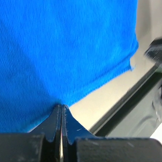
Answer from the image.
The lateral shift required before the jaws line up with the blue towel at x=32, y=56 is 2 cm left.
